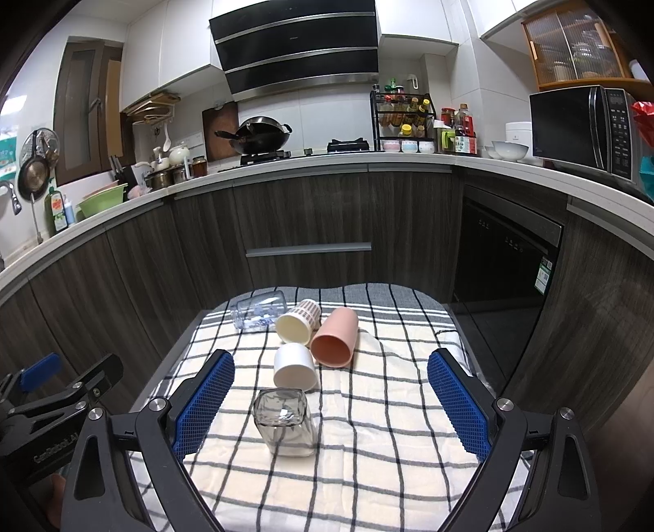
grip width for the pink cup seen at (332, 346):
68 mm
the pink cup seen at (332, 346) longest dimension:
116 mm
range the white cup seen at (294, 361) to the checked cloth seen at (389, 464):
208 mm
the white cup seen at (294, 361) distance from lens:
369 mm
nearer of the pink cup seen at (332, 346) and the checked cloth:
the checked cloth
